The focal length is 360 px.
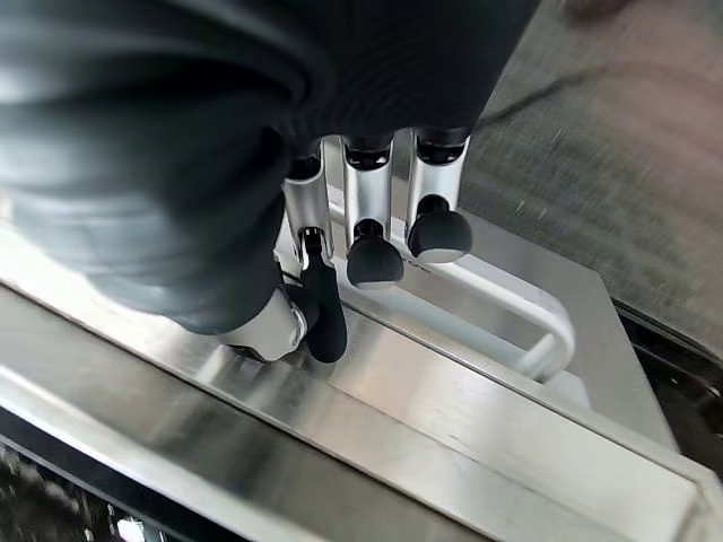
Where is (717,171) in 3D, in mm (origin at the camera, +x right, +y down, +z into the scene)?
(550, -173, 515)

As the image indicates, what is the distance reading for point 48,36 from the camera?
0.036 meters

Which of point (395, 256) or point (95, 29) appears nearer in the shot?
point (95, 29)

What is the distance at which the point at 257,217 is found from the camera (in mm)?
68

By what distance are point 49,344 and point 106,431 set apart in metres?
0.040

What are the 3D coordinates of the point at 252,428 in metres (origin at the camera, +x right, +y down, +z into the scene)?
(-0.031, 0.048, 0.122)

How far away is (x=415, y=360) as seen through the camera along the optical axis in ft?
0.477

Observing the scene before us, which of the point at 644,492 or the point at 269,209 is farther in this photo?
the point at 644,492

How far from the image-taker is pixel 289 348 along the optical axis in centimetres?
11.1

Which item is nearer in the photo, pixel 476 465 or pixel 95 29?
pixel 95 29

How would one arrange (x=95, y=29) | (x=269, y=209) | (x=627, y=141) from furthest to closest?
(x=627, y=141), (x=269, y=209), (x=95, y=29)

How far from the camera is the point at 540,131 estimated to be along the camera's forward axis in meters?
0.564

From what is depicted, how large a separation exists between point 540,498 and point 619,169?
2.039 feet

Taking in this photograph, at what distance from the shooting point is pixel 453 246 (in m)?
0.124

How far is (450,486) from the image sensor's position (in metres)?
0.122

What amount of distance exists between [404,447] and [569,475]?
62mm

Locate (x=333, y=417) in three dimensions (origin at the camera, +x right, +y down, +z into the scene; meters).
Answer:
(-0.004, 0.046, 0.127)

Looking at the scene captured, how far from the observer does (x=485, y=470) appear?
12.6 centimetres

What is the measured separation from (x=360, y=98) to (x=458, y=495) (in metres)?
0.124

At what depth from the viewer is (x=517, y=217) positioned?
648 millimetres

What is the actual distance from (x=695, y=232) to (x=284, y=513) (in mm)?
758

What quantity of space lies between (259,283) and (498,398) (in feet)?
0.360

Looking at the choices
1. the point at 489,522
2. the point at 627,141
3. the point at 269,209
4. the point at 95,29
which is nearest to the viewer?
the point at 95,29
